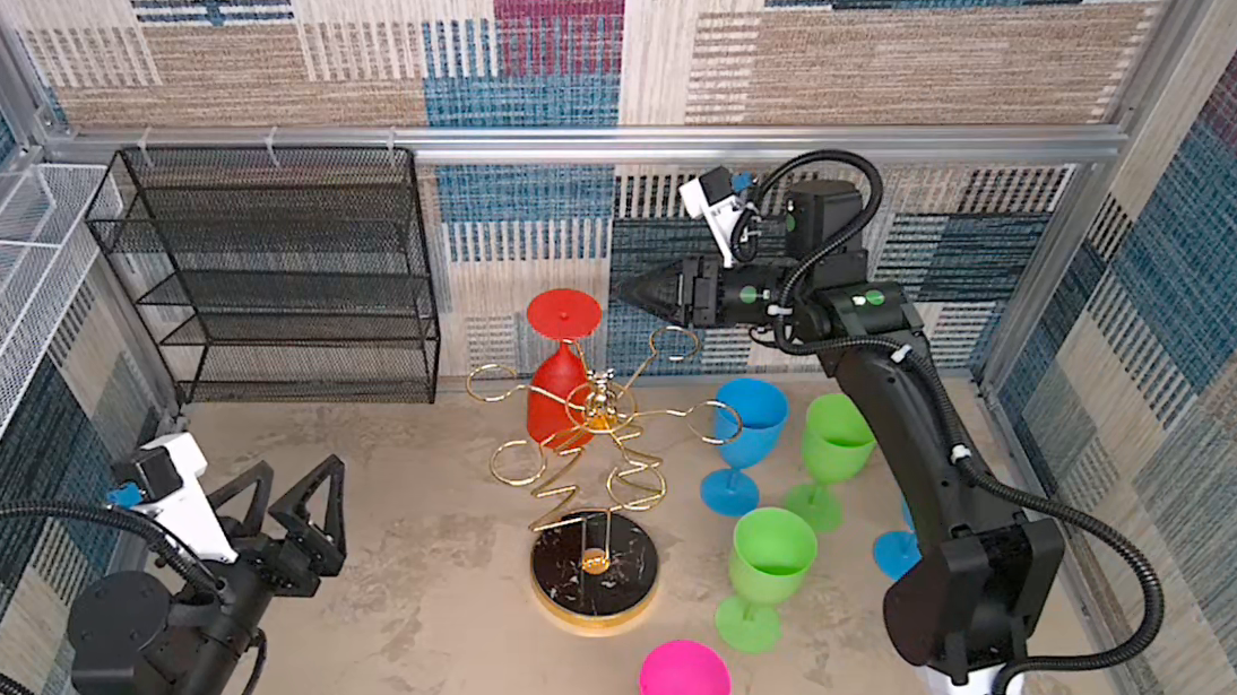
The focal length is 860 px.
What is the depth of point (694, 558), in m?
1.036
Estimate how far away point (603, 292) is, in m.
0.888
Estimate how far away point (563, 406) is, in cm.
80.2
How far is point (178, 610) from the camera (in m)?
0.494
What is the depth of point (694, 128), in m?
0.969
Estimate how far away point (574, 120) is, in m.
0.961
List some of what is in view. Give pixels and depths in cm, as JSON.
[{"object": "magenta wine glass", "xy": [684, 685], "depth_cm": 79.6}, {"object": "black mesh shelf rack", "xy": [292, 270], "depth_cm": 111.5}]
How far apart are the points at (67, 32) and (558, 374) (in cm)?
60.5
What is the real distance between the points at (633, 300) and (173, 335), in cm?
59.9
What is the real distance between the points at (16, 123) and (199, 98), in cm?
19.3
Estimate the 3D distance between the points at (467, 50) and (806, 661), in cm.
75.2
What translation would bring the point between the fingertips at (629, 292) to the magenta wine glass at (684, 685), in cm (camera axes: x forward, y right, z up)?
-6.0, 4.6, -37.7
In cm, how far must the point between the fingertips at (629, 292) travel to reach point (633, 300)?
3.8
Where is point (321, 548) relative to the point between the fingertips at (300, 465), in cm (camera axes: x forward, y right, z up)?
-6.9, 3.5, -5.9
